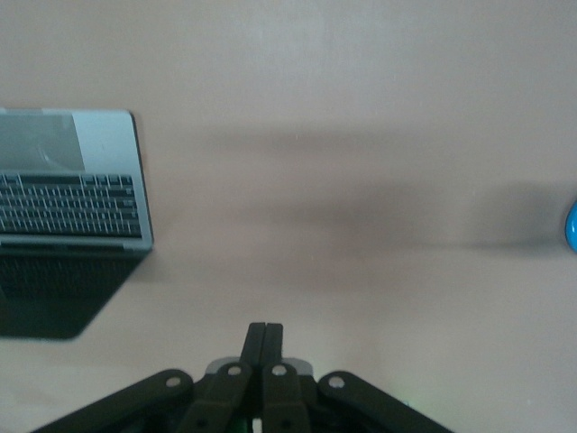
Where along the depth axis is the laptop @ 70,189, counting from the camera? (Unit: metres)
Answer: The camera is separated from the laptop @ 70,189 by 0.523 metres.
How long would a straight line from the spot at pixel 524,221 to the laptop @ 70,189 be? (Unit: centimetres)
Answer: The laptop @ 70,189 lies at a distance from the spot at pixel 524,221 of about 68.1 centimetres.
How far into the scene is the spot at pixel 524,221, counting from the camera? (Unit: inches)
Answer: The spot at pixel 524,221 has a depth from the camera of 20.2 inches.
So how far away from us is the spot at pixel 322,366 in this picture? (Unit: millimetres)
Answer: The spot at pixel 322,366 appears at a camera distance of 637 millimetres.
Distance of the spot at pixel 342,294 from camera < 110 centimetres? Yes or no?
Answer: Yes
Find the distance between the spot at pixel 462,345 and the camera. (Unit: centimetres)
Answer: The spot at pixel 462,345 has a depth from the camera of 60.3 centimetres.
